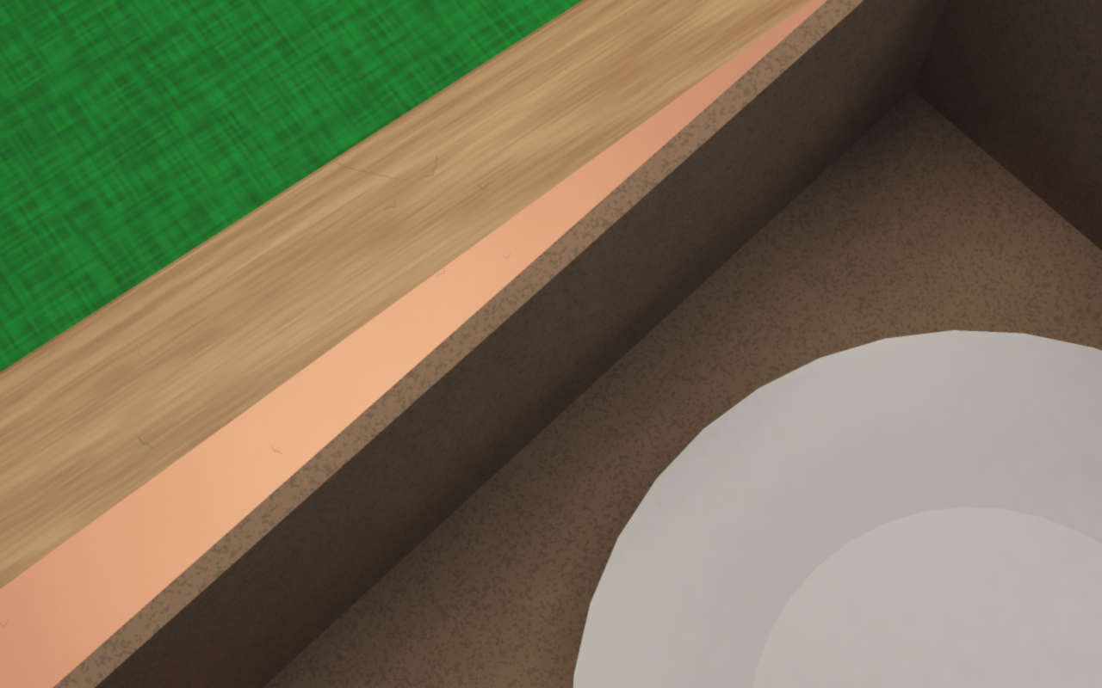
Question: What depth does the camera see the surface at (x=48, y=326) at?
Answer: 1.254 m.

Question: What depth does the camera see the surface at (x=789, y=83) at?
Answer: 0.456 m.

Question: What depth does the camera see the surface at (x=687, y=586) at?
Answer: 0.502 m.

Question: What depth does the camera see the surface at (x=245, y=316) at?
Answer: 0.554 m.

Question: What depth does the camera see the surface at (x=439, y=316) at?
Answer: 0.551 m.

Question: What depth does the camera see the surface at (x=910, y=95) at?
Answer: 0.571 m.

